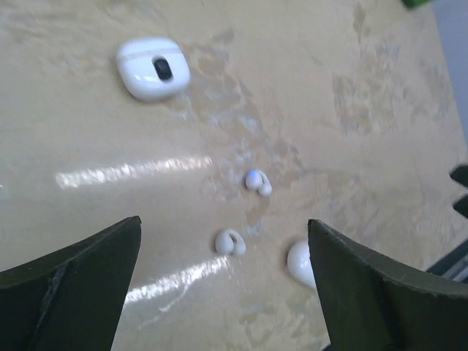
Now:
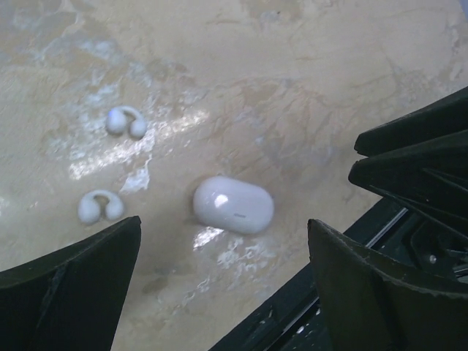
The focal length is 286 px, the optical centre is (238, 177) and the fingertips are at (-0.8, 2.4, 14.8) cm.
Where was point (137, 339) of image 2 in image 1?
out of view
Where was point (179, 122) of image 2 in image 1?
[287, 191]
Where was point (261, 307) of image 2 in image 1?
out of view
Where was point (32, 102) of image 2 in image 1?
[204, 152]
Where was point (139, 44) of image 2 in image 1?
[273, 127]
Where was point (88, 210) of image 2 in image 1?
[229, 245]
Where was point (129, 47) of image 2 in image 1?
[267, 128]
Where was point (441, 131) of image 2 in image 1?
out of view
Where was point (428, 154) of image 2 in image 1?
out of view
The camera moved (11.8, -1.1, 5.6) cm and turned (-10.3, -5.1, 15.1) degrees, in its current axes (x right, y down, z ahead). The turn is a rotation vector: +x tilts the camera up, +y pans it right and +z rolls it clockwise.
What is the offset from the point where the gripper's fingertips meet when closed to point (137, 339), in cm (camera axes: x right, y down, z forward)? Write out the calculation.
Same point in image 1: out of view, so can't triangulate
Depth ≈ 19.8 cm
Right of the camera ≈ -7.1 cm
Down from the camera ≈ 11.4 cm
Offset = (right, down, depth) - fingertips = (-7.1, 11.4, 19.8) - (-0.8, 2.4, 14.8) = (-6.3, 9.0, 5.0) cm
If I closed now, would that point be between the fingertips? no
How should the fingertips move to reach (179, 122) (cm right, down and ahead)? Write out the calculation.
Same point in image 1: (287, 191)
Lens distortion: small
With the camera's turn undone = (287, 191) rotated by (10.3, 5.1, -15.1) degrees = (309, 123)
Parallax in x = 309 - 179 = 130 px
Pixels from centre = 309 - 238 = 71 px
Depth = (focal length × move right - pixels from centre × move ahead) / parallax = (286 × 11.8 - 71 × 5.6) / 130 = (3374.8 - 397.6) / 130 = 2977.2 / 130 = 22.9 cm
Right of the camera = (x - centre x) × depth / focal length = (179 - 238) × 22.9 / 286 = -4.7 cm
Down from the camera = (y - centre y) × depth / focal length = (122 - 177) × 22.9 / 286 = -4.4 cm
Offset = (right, down, depth) - fingertips = (-4.7, -4.4, 22.9) - (-0.8, 2.4, 14.8) = (-3.9, -6.8, 8.1) cm
If I closed now, would that point be between the fingertips? no
